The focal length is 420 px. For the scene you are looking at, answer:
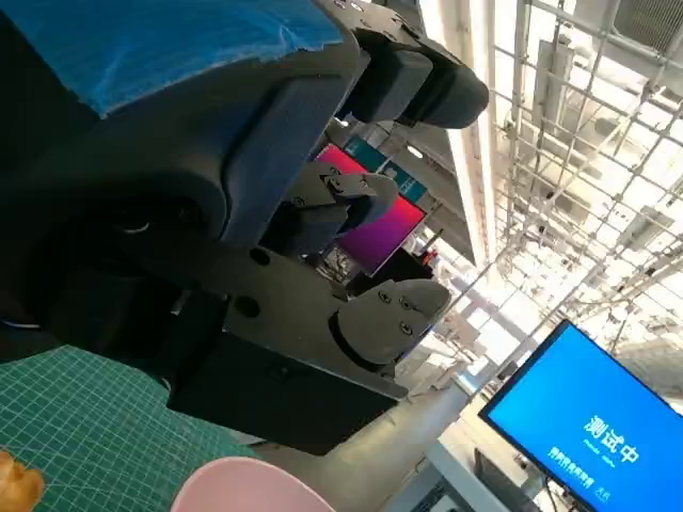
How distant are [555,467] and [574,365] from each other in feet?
0.825

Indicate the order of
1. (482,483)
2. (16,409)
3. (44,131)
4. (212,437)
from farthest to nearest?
(482,483)
(212,437)
(16,409)
(44,131)

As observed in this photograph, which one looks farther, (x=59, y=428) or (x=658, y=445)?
(x=658, y=445)

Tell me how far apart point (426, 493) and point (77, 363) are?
2.820ft

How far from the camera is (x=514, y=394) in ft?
3.399

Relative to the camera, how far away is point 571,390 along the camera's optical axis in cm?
103.2

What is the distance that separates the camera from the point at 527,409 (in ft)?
3.379

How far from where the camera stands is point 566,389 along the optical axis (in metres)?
1.033

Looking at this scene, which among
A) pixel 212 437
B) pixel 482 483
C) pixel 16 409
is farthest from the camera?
pixel 482 483

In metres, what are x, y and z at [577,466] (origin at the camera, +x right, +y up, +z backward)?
(0.574, -0.503, -1.001)

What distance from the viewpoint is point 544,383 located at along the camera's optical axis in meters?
1.038

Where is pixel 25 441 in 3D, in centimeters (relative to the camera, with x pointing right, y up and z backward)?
(-21.7, -12.6, -28.6)

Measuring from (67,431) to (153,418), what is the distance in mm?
91

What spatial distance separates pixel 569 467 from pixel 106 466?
1062mm

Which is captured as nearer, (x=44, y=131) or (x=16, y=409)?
(x=44, y=131)

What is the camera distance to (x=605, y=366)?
1.040m

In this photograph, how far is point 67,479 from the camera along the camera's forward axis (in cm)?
28.7

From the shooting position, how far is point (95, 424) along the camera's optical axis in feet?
1.127

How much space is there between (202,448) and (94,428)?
0.377 feet

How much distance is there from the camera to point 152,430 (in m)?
0.387

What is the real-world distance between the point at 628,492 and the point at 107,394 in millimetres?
1153

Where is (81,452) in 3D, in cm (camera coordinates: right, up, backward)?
(-19.5, -14.6, -31.2)

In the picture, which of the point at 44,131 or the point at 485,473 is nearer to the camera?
the point at 44,131
